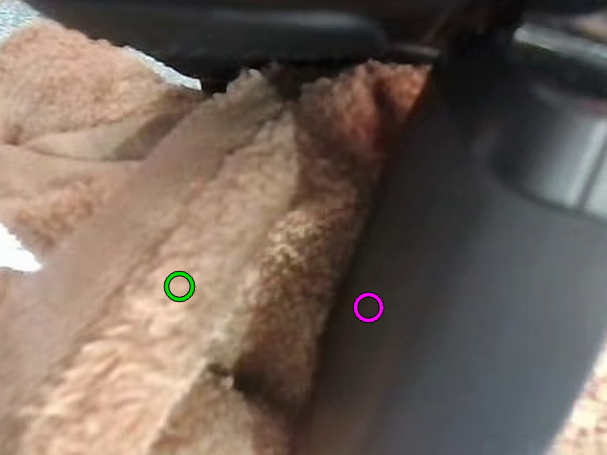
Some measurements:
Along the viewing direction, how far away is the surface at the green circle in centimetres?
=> 6.6 centimeters
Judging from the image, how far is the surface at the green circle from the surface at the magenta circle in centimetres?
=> 2.9 centimeters
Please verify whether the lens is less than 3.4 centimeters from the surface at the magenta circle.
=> Nope
